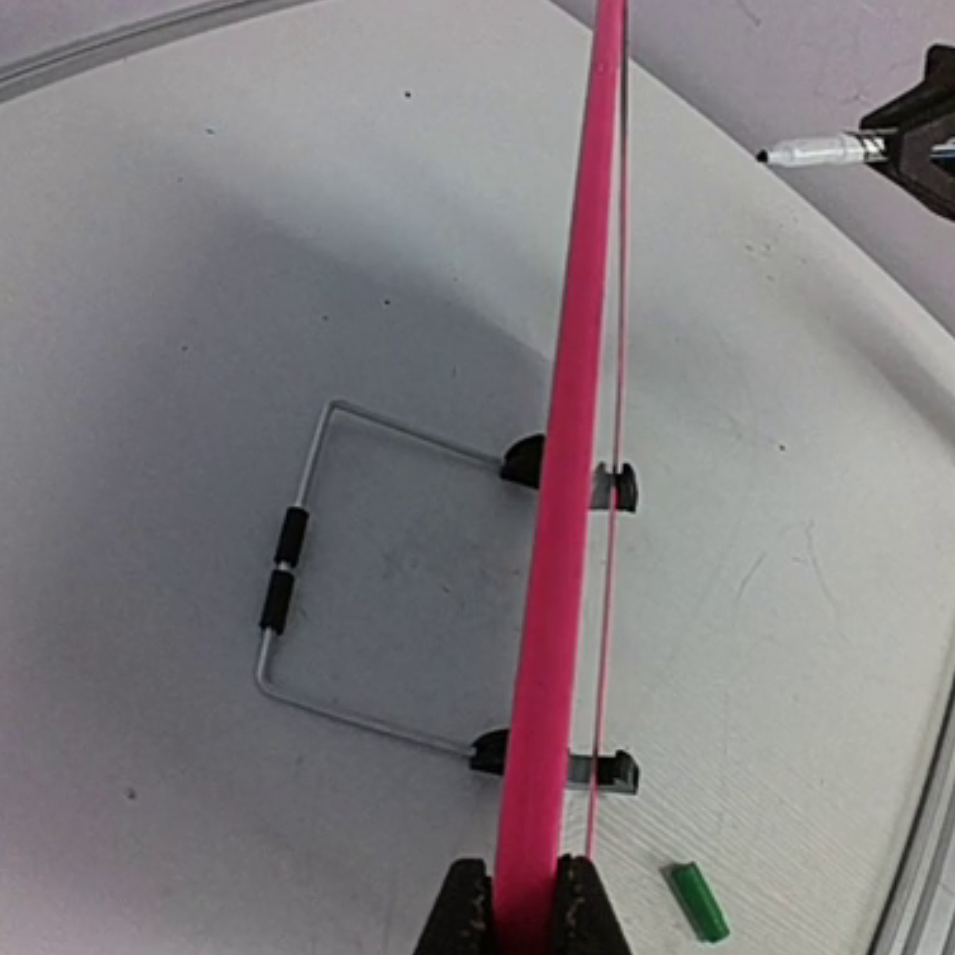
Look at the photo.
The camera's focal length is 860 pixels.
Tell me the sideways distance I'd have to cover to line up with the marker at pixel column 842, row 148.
0.095 metres to the right
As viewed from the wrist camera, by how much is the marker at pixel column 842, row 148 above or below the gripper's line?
0.066 metres up
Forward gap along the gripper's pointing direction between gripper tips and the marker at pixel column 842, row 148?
0.197 metres
